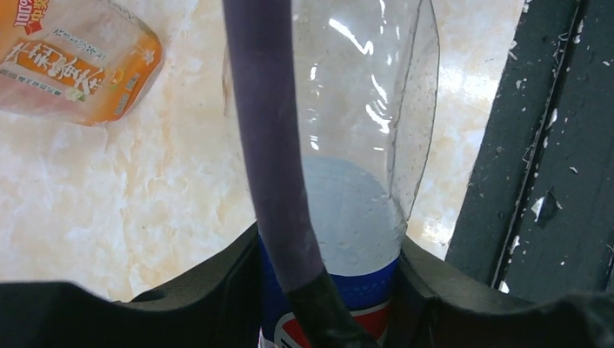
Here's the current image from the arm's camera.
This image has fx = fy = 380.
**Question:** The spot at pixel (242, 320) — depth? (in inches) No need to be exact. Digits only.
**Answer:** 4

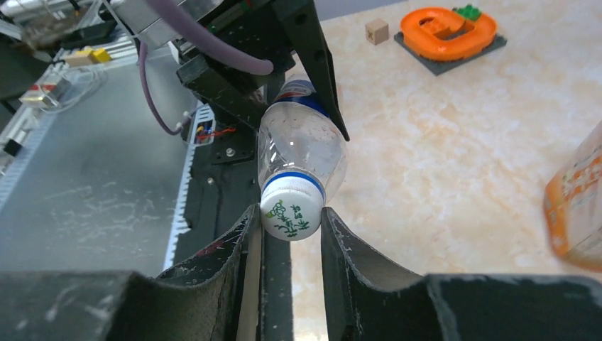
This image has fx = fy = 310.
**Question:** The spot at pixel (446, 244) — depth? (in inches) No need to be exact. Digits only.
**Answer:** 13

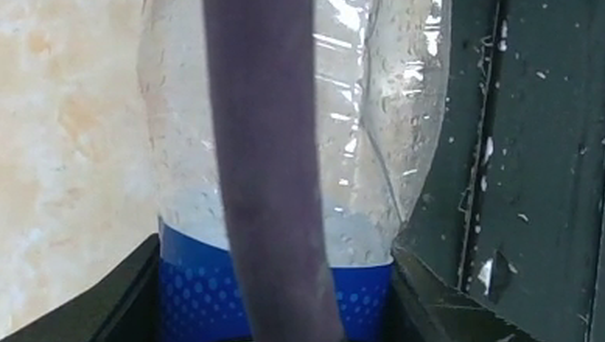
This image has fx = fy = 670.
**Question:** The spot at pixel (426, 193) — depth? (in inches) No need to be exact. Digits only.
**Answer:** 14

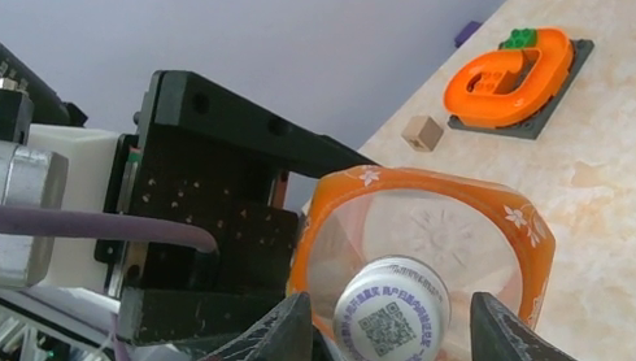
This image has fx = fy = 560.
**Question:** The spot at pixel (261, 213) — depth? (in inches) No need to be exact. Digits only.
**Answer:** 10

